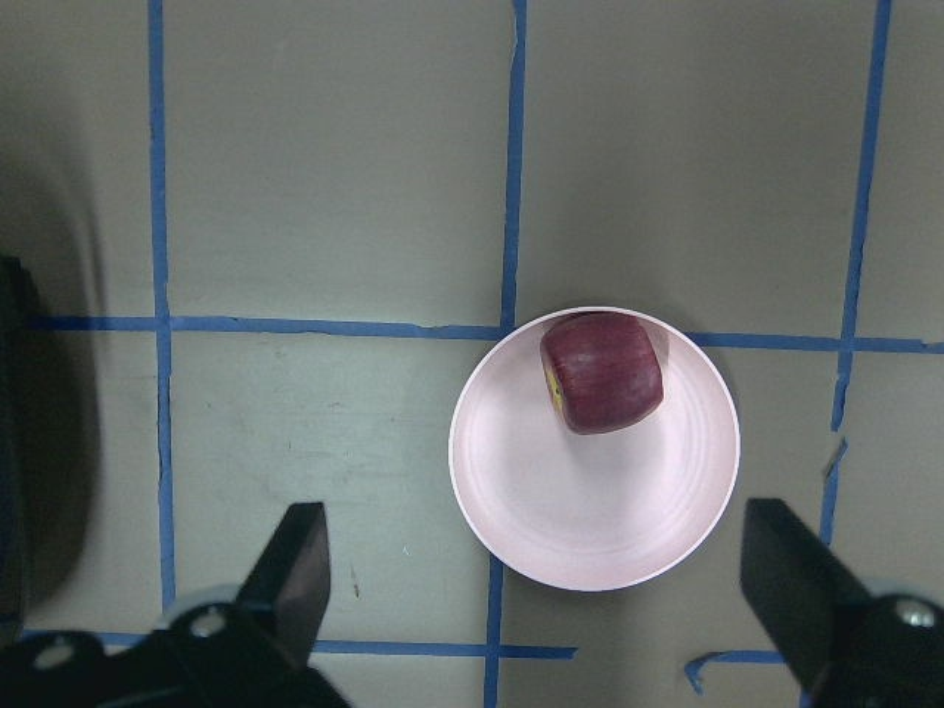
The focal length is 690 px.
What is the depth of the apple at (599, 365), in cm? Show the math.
Real span ≈ 7.4 cm
Endpoints: (585, 314), (618, 428)
Span in pixels = √((618 - 585)² + (428 - 314)²) = 119 px
Depth = focal length · real span / span in pixels = 690 · 7.4 / 119 = 42.9 cm
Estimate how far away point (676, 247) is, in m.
0.479
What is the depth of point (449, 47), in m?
0.459
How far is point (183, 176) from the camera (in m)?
0.467
